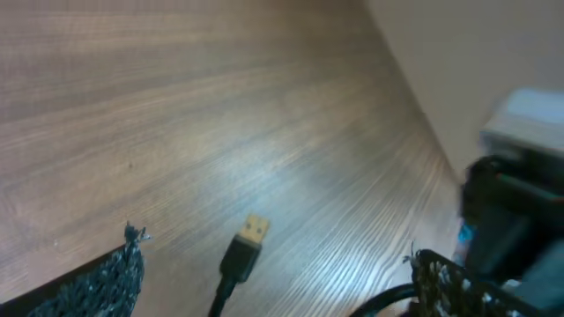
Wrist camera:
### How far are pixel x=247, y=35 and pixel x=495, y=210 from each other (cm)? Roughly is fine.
41 centimeters.

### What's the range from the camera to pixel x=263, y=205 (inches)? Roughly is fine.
14 inches.

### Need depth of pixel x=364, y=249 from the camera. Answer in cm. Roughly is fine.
46 centimeters.

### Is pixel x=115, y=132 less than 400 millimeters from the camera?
Yes.

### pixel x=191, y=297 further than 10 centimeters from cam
Yes.

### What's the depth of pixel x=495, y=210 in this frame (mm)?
153 millimeters.

